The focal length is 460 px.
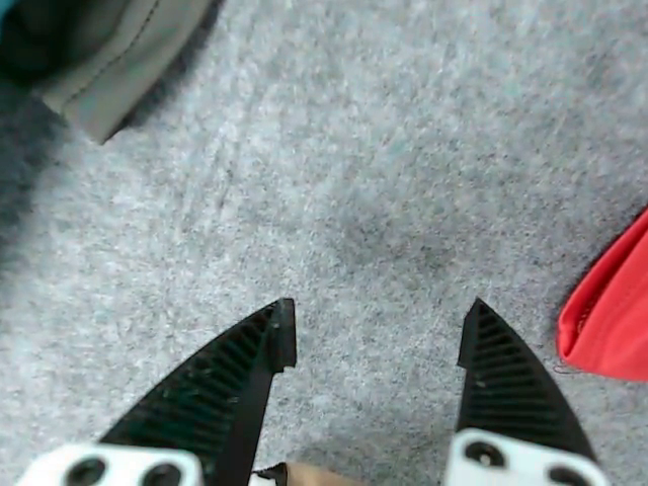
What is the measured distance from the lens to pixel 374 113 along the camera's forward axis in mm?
139

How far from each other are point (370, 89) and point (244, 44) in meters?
0.038

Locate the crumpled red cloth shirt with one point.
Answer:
(608, 324)

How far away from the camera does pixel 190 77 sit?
0.427 feet

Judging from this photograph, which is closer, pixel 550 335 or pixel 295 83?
pixel 295 83

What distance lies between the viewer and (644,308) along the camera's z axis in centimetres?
16.0

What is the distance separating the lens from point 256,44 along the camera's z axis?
0.128 m

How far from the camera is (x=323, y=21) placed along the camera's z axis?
0.129 metres

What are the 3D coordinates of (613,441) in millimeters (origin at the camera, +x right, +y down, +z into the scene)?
(123, 84, 188)

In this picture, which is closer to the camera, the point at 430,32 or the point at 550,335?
the point at 430,32

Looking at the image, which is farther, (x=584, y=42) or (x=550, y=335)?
(x=550, y=335)

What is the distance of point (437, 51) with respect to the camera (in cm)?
13.3

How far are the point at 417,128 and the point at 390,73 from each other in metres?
0.018

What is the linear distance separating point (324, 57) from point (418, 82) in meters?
0.029

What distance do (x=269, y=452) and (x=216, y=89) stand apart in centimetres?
14.1

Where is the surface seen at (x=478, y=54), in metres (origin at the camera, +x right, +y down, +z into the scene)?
(0.048, -0.053, 0.133)

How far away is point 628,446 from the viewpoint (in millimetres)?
189

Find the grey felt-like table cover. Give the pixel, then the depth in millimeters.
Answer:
(385, 152), 144 millimeters

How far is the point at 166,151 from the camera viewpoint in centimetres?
14.1
